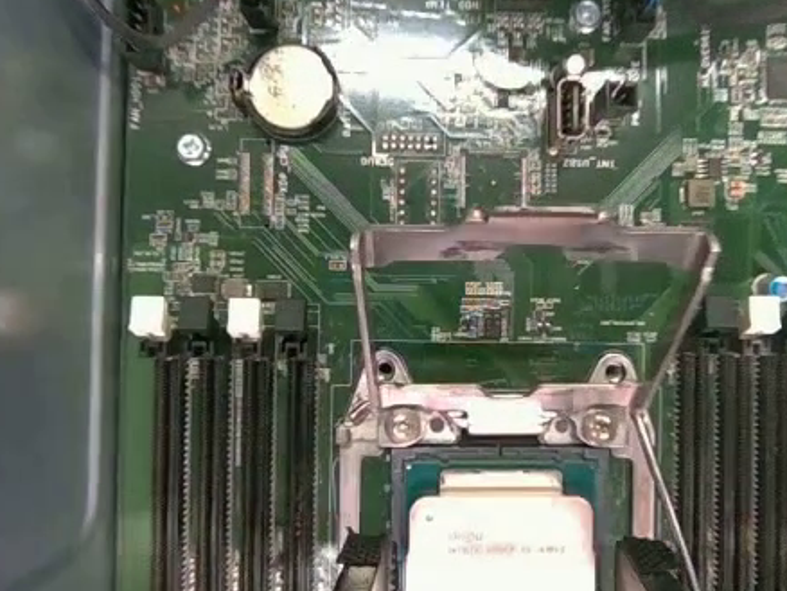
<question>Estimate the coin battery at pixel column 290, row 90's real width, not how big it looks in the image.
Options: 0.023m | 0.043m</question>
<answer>0.023m</answer>
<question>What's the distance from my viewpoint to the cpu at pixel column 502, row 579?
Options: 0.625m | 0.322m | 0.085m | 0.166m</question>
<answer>0.166m</answer>
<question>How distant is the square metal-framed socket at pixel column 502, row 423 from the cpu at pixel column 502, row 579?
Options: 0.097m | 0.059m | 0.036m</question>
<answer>0.036m</answer>
